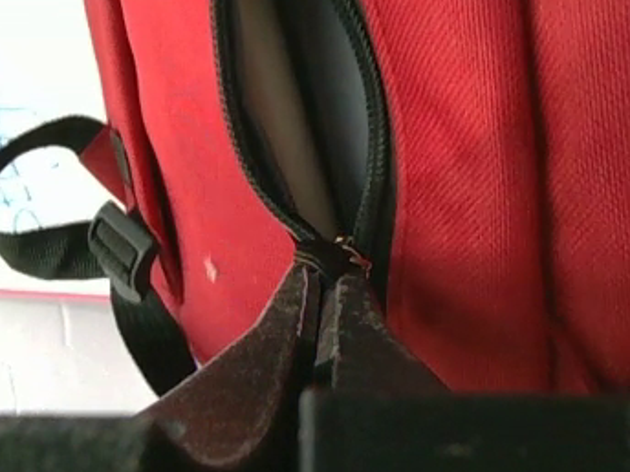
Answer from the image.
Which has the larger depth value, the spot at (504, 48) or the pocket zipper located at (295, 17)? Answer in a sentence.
I think the pocket zipper located at (295, 17).
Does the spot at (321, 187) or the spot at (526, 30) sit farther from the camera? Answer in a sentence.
The farther one is the spot at (321, 187).
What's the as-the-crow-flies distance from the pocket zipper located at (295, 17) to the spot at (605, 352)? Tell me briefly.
Roughly 84 millimeters in a straight line.
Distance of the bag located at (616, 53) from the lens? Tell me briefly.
About 113 millimeters.
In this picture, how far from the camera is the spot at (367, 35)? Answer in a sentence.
Its depth is about 128 millimeters.
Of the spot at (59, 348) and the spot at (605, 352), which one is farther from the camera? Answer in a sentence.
That would be the spot at (59, 348).
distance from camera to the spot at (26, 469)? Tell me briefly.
Somewhere near 33 millimeters.
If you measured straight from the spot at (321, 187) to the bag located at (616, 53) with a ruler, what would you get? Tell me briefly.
Straight line: 66 millimeters.
